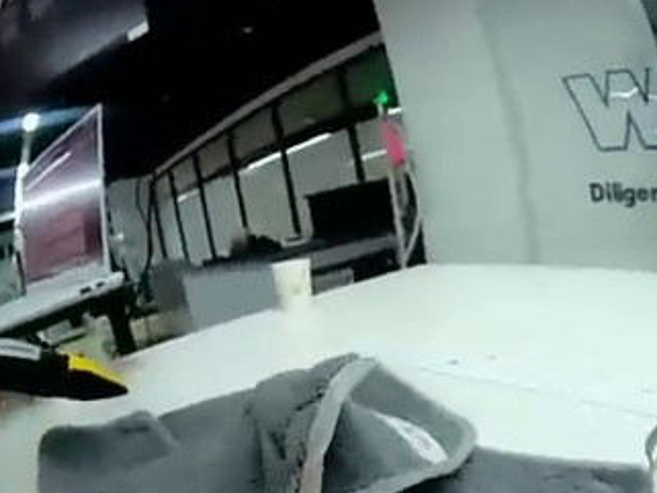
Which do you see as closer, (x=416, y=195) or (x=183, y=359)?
(x=183, y=359)

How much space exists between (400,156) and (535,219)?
0.910 metres

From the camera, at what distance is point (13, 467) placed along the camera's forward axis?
0.885 ft

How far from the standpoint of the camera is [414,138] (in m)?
2.759

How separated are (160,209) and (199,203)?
42.23 inches

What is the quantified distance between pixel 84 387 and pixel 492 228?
2506 millimetres

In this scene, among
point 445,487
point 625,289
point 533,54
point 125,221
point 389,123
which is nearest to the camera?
point 445,487

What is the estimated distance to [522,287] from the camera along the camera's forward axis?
0.692 metres

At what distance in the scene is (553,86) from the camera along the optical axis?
2.213 meters

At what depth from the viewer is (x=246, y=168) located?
5.116 metres

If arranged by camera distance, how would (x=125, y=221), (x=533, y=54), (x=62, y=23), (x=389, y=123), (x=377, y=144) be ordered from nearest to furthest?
(x=62, y=23) < (x=533, y=54) < (x=389, y=123) < (x=377, y=144) < (x=125, y=221)

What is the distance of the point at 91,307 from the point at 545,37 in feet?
8.883

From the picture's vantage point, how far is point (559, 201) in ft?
7.575

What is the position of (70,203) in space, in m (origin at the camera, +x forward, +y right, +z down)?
(0.560, -0.372, -0.083)

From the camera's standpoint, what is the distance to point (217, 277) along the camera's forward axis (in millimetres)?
2507

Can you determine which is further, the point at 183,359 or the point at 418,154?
the point at 418,154

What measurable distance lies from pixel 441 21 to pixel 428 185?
3.623ft

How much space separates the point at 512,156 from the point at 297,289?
6.669 ft

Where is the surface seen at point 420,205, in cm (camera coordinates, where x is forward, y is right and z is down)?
(273.4, 58.4, -27.5)

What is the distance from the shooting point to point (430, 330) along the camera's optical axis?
1.700 ft

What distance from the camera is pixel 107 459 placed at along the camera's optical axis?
0.241 m

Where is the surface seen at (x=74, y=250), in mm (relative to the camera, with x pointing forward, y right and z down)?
(552, -361, -11)

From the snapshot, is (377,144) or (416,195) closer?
(416,195)
